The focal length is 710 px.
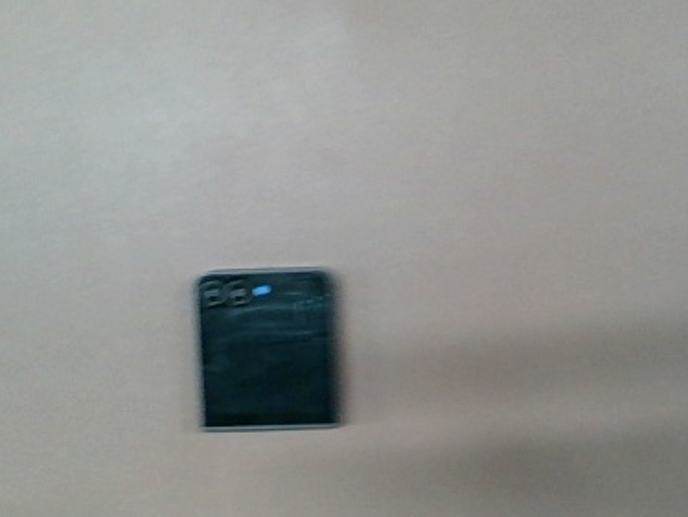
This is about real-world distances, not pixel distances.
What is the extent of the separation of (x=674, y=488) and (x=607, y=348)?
84 mm

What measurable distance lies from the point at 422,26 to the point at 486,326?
15.6 centimetres

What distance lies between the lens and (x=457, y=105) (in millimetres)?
364

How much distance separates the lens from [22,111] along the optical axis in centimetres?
37.5

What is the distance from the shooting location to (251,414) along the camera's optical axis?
371mm

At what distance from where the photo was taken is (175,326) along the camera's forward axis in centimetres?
37.6

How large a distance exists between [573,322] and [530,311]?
2.3 cm

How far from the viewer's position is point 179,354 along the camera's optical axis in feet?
1.236

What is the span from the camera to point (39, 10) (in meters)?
0.372

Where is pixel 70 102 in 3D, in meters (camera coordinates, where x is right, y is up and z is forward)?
(-0.141, 0.081, 0.373)

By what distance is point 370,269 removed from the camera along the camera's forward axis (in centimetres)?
37.0

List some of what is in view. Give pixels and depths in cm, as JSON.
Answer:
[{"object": "flip phone", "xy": [267, 350], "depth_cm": 36.8}]

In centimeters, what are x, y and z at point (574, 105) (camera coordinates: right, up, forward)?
(11.7, 7.7, 36.1)

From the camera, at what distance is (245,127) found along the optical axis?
37.0cm

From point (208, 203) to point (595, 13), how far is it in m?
0.218
